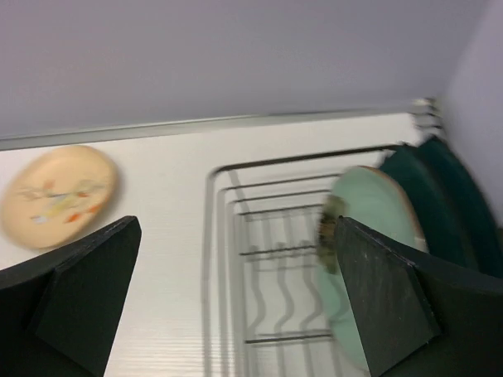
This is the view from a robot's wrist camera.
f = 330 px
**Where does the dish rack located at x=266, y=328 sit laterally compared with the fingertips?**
1.5 in to the right

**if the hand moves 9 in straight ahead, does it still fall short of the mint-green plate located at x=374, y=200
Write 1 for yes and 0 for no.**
0

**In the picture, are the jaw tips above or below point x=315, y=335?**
above

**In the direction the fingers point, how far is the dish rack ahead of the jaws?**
around 1.6 in

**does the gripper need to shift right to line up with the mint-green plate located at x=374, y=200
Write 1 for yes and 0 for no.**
1

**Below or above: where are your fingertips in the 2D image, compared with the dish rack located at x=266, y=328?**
above

